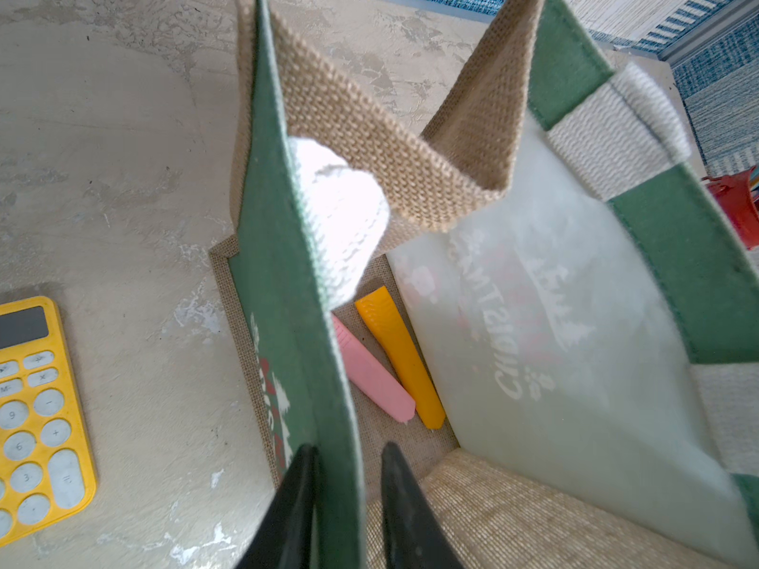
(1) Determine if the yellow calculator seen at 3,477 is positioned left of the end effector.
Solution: yes
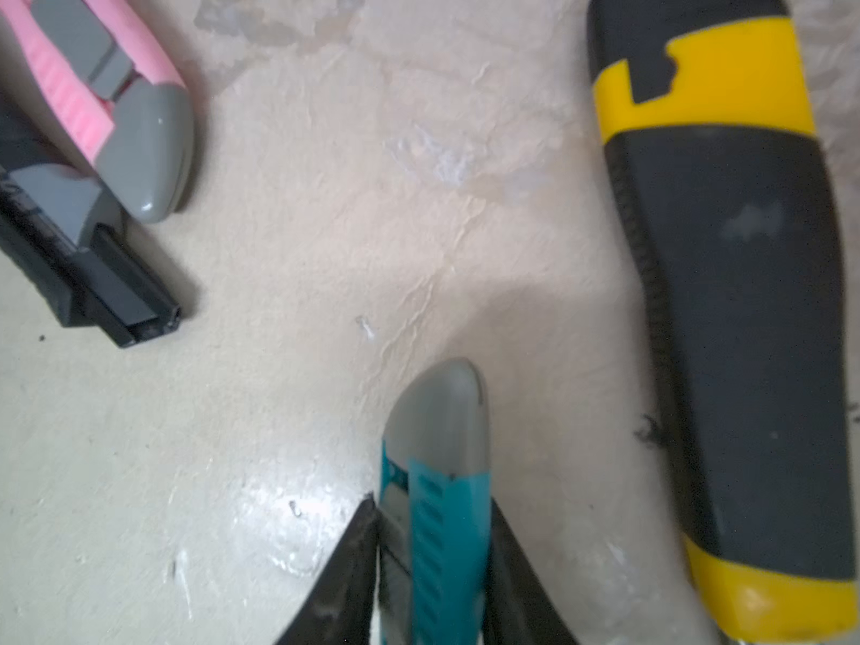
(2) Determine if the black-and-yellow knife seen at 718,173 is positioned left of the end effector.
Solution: no
